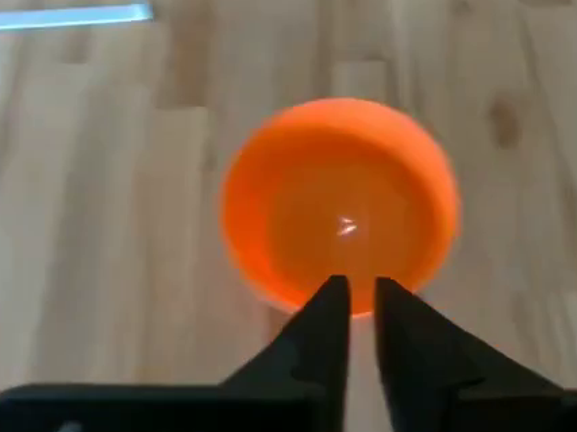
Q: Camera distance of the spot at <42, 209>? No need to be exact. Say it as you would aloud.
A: Twelve inches.
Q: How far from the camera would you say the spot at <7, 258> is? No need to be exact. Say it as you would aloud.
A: Eleven inches.
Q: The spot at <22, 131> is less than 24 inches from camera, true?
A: Yes.
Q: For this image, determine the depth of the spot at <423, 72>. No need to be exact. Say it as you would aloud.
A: Twelve inches.
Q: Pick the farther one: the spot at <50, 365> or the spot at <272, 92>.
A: The spot at <272, 92>.
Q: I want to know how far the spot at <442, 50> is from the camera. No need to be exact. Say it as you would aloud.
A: Twelve inches.
